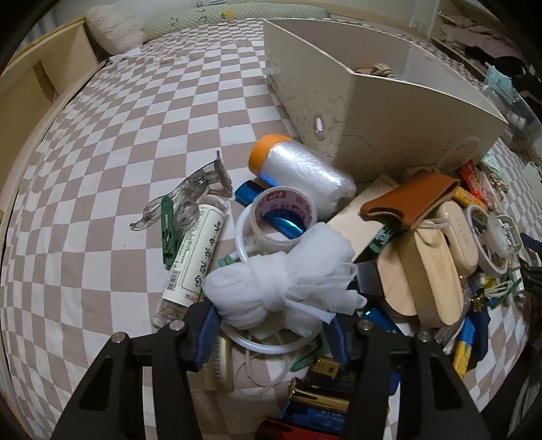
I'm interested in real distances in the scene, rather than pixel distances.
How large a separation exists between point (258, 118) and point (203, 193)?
13.9 cm

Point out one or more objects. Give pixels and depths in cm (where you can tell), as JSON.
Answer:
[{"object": "tape roll", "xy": [284, 217], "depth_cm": 16.6}, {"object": "clear tube", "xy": [193, 261]}, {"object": "brown leather case", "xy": [410, 200], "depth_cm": 13.4}, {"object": "cream shoe box", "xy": [372, 112], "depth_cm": 11.0}, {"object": "orange cap", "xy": [262, 153], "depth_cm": 16.0}]

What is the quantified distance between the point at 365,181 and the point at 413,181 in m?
0.05

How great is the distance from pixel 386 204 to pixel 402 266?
5.1cm

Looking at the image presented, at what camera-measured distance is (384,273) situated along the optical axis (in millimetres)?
137

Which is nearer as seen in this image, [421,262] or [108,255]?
[421,262]

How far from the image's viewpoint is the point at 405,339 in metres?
0.07

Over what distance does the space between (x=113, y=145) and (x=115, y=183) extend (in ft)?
0.29

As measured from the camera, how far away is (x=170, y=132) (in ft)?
0.74

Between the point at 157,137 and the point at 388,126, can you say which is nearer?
the point at 388,126

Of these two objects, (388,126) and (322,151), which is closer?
(388,126)

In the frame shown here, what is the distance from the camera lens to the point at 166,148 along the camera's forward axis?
0.21 m

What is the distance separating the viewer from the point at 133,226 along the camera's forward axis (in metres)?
0.16

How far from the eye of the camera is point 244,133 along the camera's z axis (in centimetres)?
22.4

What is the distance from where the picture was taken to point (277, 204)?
160mm

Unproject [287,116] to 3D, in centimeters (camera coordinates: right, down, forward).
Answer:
(2.4, -15.0, 23.9)

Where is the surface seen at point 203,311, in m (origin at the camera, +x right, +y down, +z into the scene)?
(-0.031, 0.038, 0.089)

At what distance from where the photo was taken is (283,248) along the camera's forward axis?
0.438 feet
